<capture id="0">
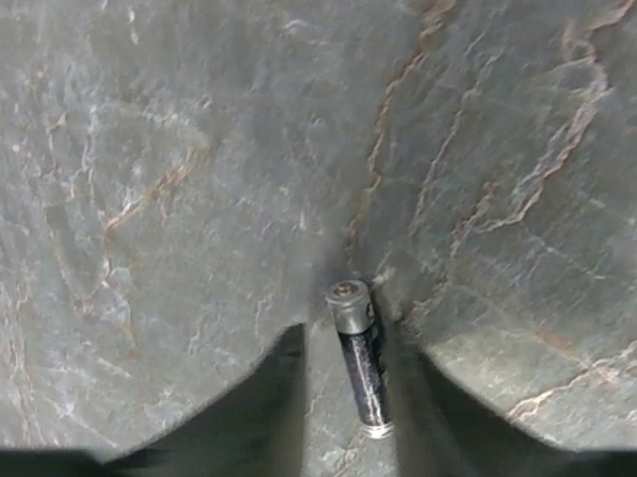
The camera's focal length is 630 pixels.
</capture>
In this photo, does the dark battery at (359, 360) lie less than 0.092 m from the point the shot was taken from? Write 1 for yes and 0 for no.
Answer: 0
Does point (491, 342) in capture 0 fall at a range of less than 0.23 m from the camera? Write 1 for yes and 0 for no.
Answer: 1
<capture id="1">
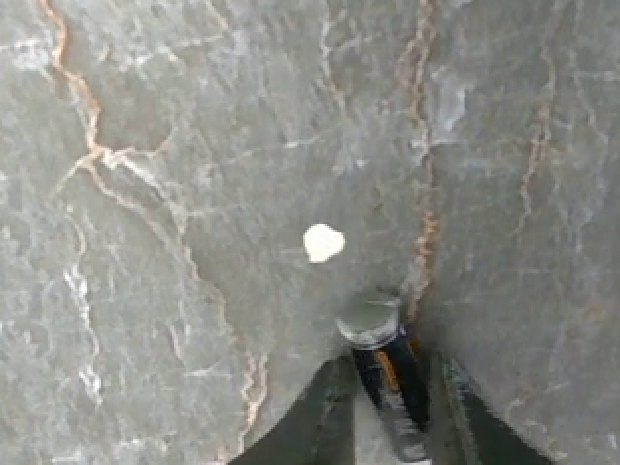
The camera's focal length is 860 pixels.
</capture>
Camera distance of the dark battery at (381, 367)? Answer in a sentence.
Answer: I'd say 0.146 m.
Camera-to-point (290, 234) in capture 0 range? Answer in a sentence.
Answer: Its depth is about 0.149 m.
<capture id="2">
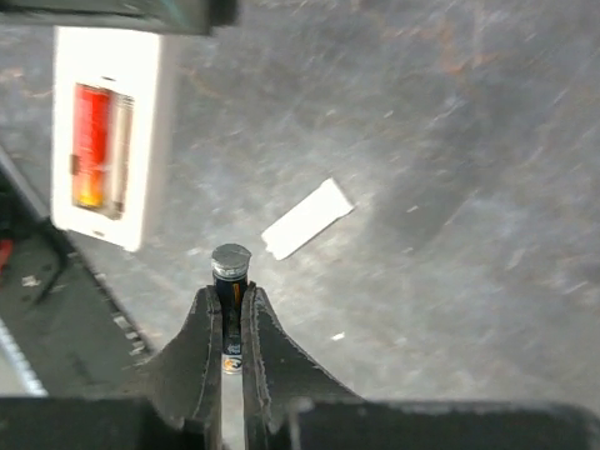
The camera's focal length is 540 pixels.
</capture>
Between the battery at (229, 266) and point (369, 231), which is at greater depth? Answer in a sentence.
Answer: Point (369, 231) is more distant.
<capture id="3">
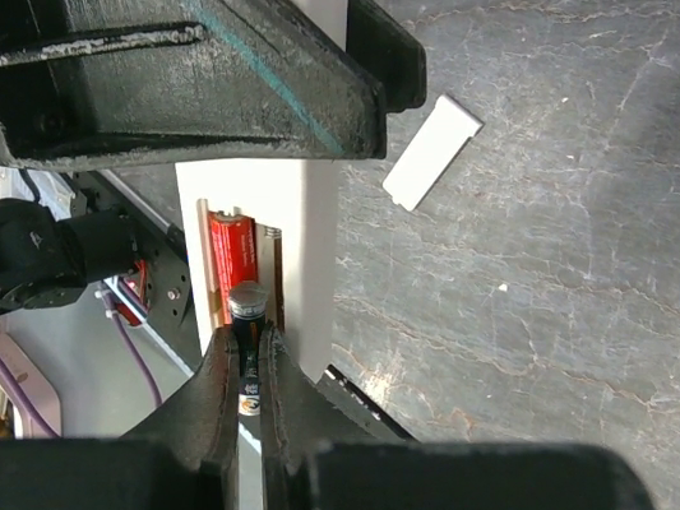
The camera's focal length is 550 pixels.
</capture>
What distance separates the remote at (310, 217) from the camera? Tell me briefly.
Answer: 0.123 m from the camera.
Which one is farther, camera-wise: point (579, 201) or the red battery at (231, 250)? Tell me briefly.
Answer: Point (579, 201), I'd say.
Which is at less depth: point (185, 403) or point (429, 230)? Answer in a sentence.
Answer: It's point (185, 403).
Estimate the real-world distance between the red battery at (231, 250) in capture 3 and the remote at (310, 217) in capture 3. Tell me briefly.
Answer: 0.024 m
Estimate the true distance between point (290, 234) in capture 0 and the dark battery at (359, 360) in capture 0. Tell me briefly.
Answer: approx 0.035 m
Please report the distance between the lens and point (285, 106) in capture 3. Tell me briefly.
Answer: Roughly 0.100 m from the viewpoint.
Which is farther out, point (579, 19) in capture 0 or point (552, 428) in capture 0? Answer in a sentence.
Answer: The farther one is point (552, 428) in capture 0.
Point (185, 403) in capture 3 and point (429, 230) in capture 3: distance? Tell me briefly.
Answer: About 0.251 m apart.
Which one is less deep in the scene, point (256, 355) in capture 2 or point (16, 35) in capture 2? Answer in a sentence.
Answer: It's point (256, 355) in capture 2.
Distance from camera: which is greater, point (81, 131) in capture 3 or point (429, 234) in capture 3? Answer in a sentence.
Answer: Point (429, 234) in capture 3, it's more distant.
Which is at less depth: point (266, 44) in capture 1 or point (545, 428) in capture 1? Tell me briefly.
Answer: point (266, 44) in capture 1
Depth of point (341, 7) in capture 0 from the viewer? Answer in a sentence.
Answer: I'd say 0.118 m.
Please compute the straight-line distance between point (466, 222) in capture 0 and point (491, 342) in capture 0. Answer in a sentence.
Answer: The distance is about 0.031 m.
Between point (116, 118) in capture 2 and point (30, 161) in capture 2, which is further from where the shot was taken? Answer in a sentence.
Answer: Point (30, 161) in capture 2 sits farther back.
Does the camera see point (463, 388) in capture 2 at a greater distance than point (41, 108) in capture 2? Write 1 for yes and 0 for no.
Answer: 0
